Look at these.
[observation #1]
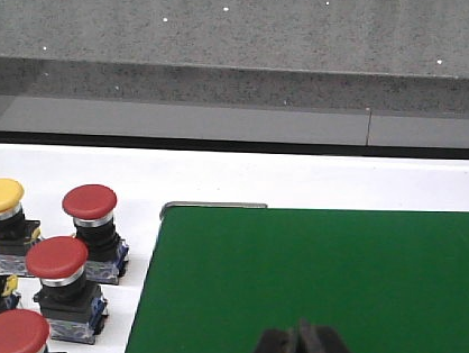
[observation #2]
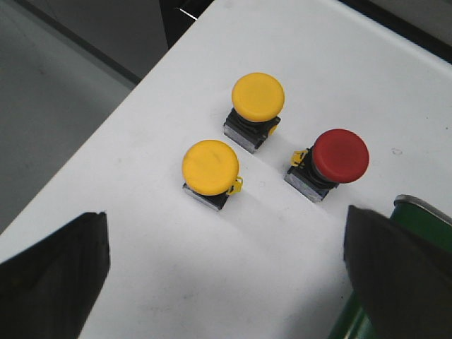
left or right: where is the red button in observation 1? left
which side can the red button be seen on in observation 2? right
